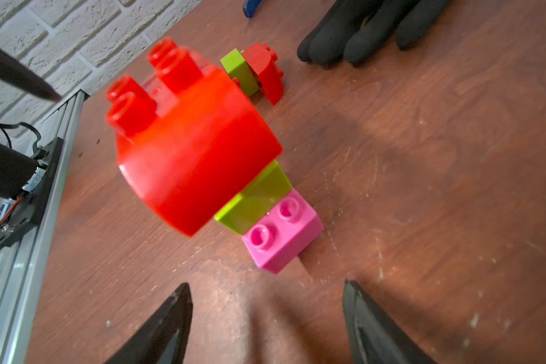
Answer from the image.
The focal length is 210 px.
<question>find the forward offset of the black glove from the fingertips along the approach axis</question>
<answer>Roughly 114 millimetres.</answer>
<question>In the wrist-mounted camera's picture, how far above or below the tool's aim does the black glove appear?</question>
<answer>About 107 millimetres up.</answer>
<question>how far should the hand go to the side and up or down to be in front of the lime green brick seen at (256, 199)</question>
<answer>6 millimetres to the left and 44 millimetres up in the gripper's frame.</answer>
<question>How far in the gripper's pointing direction does the lime green brick seen at (256, 199) lie beyond the fingertips?</question>
<answer>About 6 millimetres along the axis.</answer>
<question>Is the fingertip distance to the pink brick seen at (284, 232) shorter than 70 millimetres?</question>
<answer>Yes.</answer>
